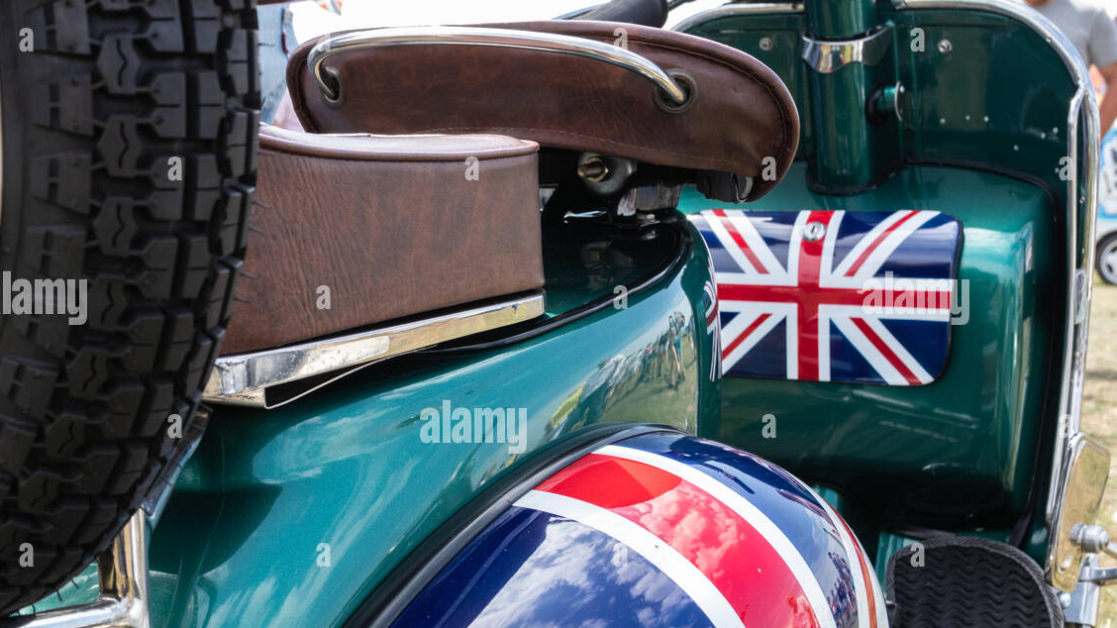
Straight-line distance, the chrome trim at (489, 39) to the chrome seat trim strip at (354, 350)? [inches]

14.0

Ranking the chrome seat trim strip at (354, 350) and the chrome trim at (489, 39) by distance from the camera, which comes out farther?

chrome trim

